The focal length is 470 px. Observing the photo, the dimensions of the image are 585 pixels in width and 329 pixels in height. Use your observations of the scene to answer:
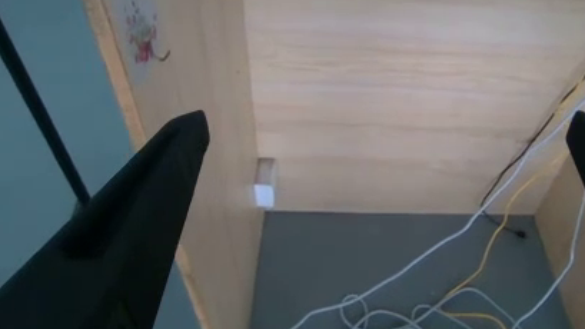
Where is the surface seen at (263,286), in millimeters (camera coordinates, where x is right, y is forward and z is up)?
(-61, 1091, -278)

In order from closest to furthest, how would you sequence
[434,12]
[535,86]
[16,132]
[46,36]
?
[434,12], [535,86], [16,132], [46,36]

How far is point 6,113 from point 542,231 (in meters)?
1.51

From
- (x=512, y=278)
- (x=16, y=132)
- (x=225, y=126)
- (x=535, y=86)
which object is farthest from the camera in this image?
(x=16, y=132)

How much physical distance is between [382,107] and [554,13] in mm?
359

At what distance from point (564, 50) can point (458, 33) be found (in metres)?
0.21

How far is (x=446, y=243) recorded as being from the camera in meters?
1.12

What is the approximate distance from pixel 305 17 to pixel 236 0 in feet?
0.42

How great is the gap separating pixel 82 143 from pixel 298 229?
70.7cm

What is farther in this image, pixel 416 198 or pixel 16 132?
pixel 16 132

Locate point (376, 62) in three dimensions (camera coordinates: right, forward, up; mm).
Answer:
(157, 855, 188)

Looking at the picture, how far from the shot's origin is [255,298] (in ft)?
3.53

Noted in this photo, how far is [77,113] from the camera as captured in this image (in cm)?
150.8

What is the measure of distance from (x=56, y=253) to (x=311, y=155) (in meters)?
0.96

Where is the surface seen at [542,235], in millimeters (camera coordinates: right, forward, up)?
(633, 1123, -183)

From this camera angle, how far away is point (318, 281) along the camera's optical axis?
1091 mm

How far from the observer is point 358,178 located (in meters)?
1.10

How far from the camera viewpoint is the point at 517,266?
3.561ft

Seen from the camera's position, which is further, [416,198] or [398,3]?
[416,198]

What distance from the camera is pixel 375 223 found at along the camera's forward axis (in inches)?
45.96

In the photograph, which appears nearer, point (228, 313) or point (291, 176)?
point (228, 313)

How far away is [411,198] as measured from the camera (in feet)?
3.75

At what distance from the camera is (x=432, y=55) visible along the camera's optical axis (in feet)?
2.75
